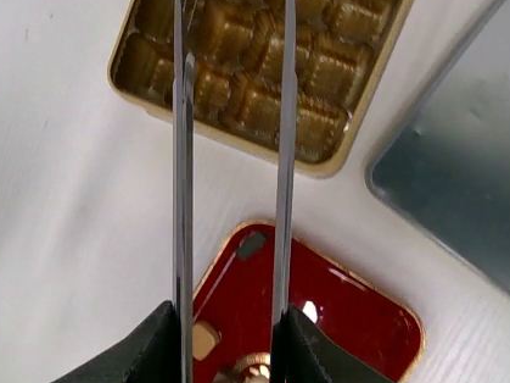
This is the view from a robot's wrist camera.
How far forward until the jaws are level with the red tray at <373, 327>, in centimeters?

~11.2 cm.

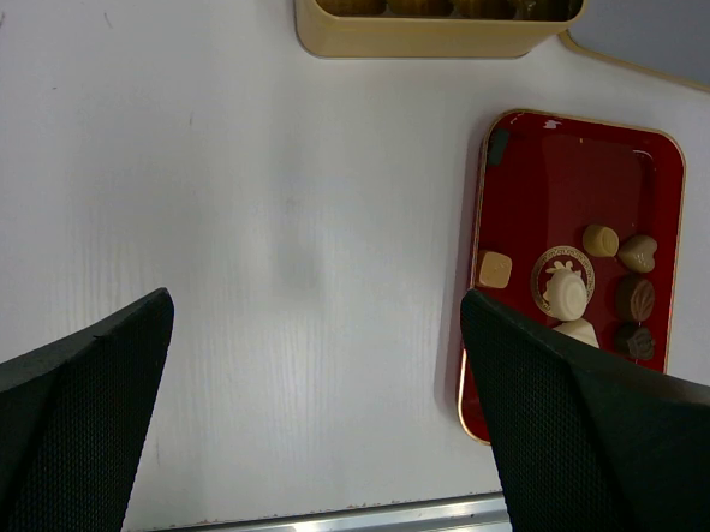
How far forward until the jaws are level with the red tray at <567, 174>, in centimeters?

~18.6 cm.

